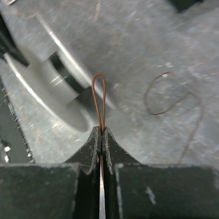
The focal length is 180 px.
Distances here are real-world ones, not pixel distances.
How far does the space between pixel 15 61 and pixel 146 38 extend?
0.274 meters

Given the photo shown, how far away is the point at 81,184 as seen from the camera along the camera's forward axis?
0.040m

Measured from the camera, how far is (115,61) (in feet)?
1.308

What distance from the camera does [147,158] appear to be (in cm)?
35.8

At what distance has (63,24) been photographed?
17.42 inches

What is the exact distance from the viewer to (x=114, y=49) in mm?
402

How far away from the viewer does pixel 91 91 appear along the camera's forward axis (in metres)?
0.403

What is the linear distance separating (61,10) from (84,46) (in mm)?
123

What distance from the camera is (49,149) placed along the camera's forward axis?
0.410m

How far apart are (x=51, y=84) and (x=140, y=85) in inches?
7.44

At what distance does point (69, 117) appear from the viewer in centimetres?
27.5

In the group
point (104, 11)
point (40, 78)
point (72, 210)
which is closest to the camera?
point (72, 210)

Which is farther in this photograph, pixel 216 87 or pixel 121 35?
pixel 121 35

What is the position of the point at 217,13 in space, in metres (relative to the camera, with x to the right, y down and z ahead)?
(0.217, -0.193, 0.361)

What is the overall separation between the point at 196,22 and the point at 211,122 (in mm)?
208

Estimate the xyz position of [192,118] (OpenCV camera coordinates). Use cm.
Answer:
(16.1, 1.8, 34.8)

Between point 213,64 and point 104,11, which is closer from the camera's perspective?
point 213,64
